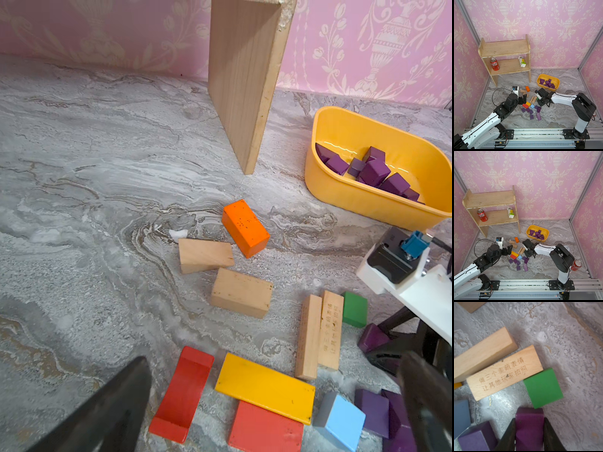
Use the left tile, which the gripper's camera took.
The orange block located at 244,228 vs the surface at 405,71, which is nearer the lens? the orange block located at 244,228
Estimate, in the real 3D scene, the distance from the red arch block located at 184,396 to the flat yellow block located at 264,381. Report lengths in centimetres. 7.0 centimetres
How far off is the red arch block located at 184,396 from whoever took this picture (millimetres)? 227 millimetres from the camera.
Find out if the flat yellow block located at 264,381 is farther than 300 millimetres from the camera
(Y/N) N
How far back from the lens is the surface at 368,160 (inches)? Close to 15.7 inches.
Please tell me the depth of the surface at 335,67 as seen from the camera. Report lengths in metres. The depth is 0.526 metres.
